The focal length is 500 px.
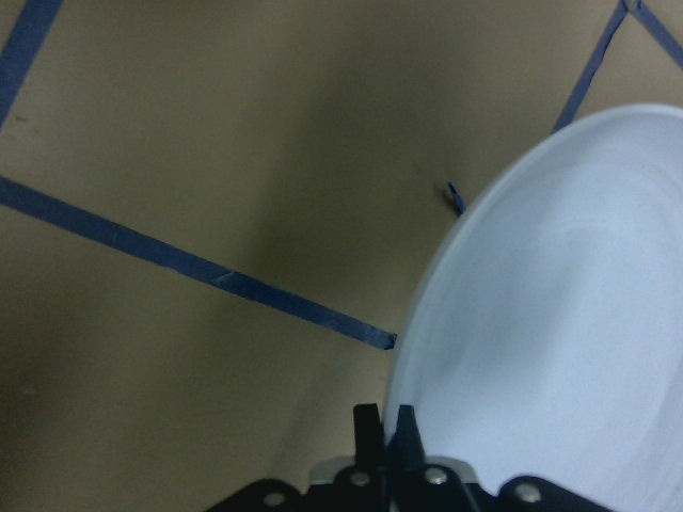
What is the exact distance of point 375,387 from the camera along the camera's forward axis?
292 mm

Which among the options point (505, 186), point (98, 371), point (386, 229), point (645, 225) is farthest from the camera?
point (386, 229)

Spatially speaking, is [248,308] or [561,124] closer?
[248,308]

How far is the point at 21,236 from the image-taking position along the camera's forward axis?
199mm

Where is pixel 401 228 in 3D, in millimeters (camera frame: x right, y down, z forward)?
(28, -14, 271)

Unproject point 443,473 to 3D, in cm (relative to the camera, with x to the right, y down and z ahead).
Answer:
(2.2, 5.2, 11.8)

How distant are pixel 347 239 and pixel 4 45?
0.162 meters

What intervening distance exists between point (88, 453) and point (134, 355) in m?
0.052

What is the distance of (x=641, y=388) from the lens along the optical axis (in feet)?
0.719

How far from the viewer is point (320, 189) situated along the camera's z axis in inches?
9.69

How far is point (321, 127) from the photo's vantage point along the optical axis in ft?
0.781

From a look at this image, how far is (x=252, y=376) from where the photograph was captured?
25.7 cm

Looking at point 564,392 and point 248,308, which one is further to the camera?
point 248,308

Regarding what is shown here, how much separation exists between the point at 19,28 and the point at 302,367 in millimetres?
193

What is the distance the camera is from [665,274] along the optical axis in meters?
0.211

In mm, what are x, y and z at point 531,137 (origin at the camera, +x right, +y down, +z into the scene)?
(105, -68, 290)

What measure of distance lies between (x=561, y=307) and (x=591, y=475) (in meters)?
0.078

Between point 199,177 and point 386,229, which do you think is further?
point 386,229

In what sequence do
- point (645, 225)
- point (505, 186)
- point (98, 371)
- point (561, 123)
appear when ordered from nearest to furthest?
1. point (505, 186)
2. point (645, 225)
3. point (98, 371)
4. point (561, 123)

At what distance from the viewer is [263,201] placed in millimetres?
236

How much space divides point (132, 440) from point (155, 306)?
68 millimetres

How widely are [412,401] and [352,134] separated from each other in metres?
0.132

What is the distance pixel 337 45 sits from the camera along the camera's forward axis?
230 mm
